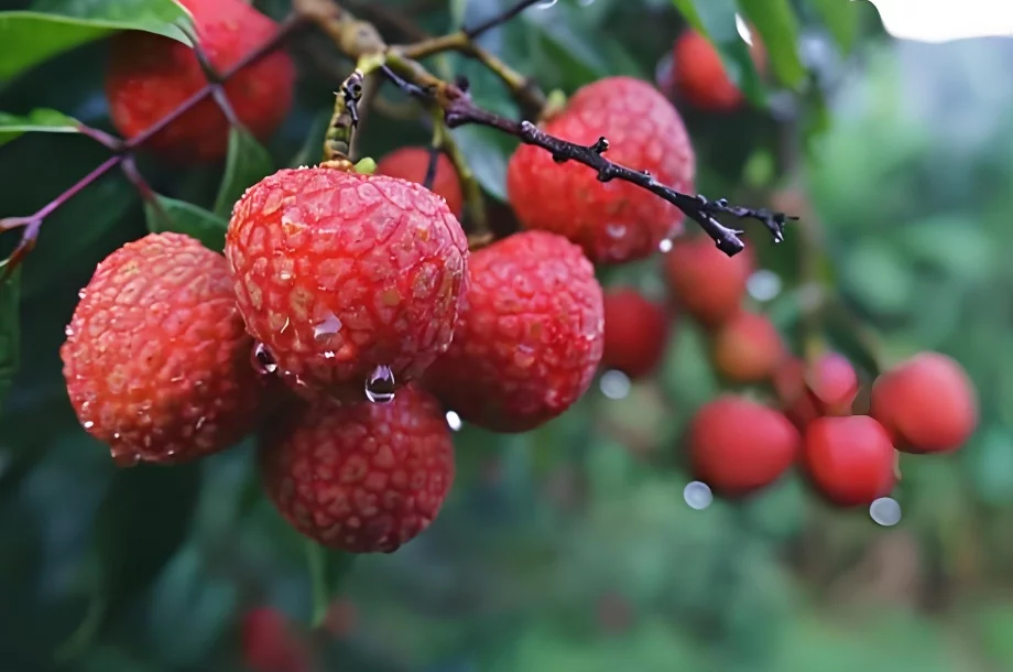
Is the lychee fruit near x=346, y=275 small enough across to fit a 80 mm opening? -> Yes.
The small stem near x=225, y=75 or the twig near x=625, y=174, which one's closer? -> The twig.
